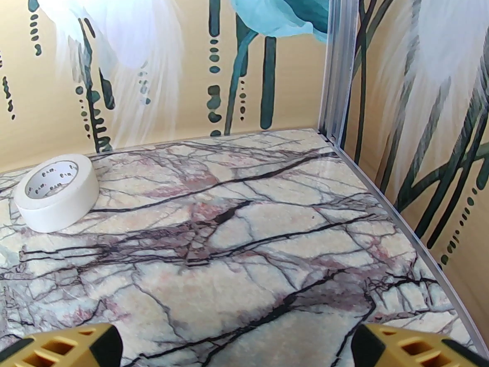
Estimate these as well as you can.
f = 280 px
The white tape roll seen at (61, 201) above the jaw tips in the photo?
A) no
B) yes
B

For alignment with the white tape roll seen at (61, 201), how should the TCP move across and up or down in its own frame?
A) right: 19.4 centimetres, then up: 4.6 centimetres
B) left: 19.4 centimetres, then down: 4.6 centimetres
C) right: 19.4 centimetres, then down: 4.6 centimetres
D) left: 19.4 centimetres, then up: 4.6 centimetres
B

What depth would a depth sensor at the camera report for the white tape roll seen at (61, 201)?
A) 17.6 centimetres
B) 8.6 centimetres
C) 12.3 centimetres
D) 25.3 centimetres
D

